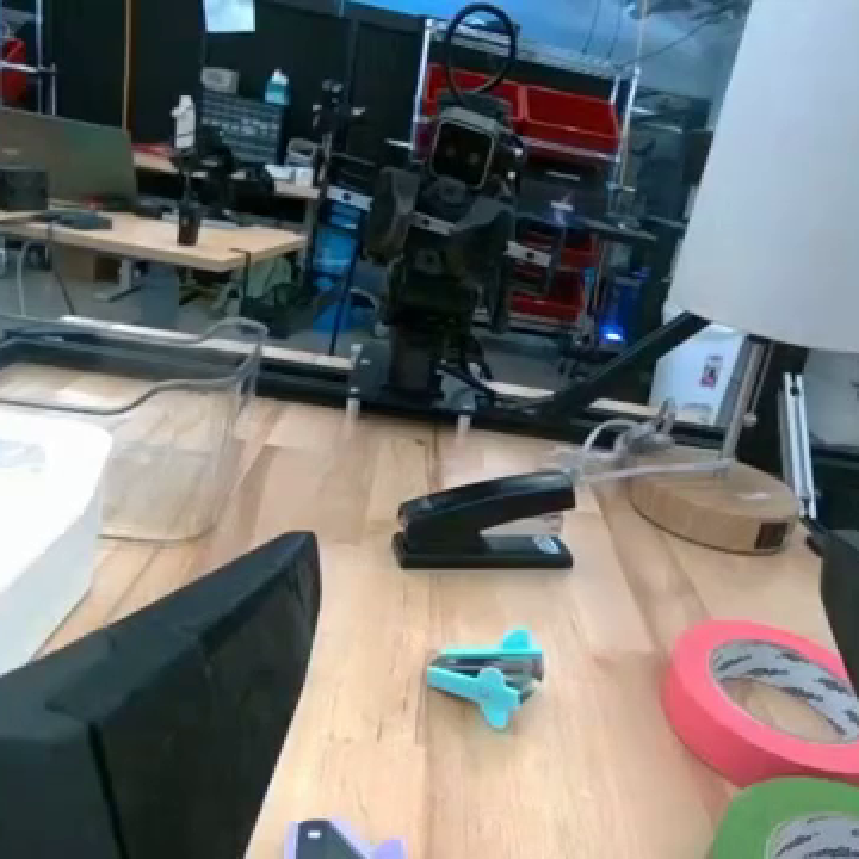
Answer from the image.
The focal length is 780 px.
| TCP lateral offset to the black stapler seen at (447, 516) | left by 5.1 cm |
| TCP lateral offset to the green tape roll seen at (798, 819) | right by 10.7 cm |
| Vertical fingertip aim correction toward the green tape roll seen at (798, 819) (wrist cam) | down |
| forward end effector travel left to the black stapler seen at (447, 516) | 34.8 cm |
